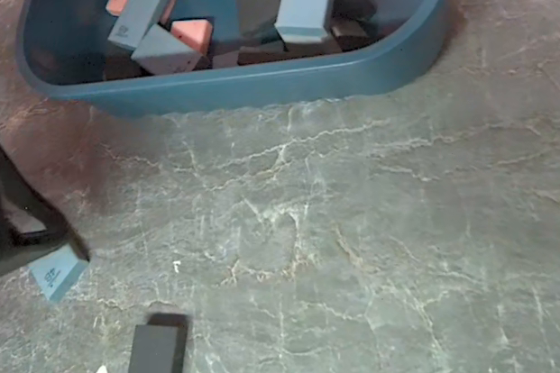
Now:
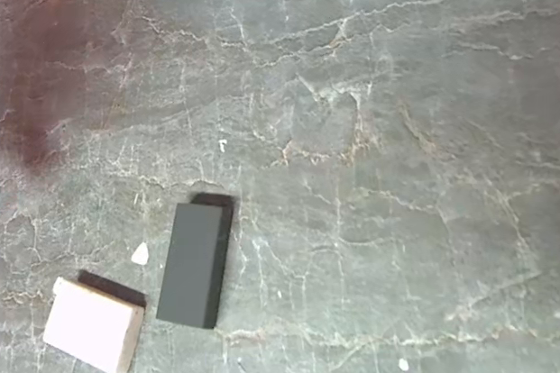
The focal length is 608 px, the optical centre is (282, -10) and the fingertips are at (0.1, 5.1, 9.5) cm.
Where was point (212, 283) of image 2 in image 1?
out of view
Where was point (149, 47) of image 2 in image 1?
[106, 173]
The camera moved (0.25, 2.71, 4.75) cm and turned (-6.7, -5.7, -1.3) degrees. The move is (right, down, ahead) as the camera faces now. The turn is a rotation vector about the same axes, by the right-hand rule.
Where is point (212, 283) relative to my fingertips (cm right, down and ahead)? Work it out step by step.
In image 1: out of view, so can't triangulate
Estimated depth ≈ 25.0 cm
Right of the camera ≈ -2.9 cm
Down from the camera ≈ 11.3 cm
From the fingertips = (right, down, depth) − fingertips = (-2.9, 11.3, 25.0) − (0.1, 5.1, 9.5) = (-3.0, 6.2, 15.5) cm
Between the fingers? no
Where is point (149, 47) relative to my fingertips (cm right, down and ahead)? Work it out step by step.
In image 1: (106, 173)
Lens distortion: small, but non-square pixels can throw off triangulation
Estimated depth ≈ 32.9 cm
Right of the camera ≈ -7.2 cm
Down from the camera ≈ 2.9 cm
From the fingertips = (right, down, depth) − fingertips = (-7.2, 2.9, 32.9) − (0.1, 5.1, 9.5) = (-7.3, -2.2, 23.4) cm
Between the fingers? no
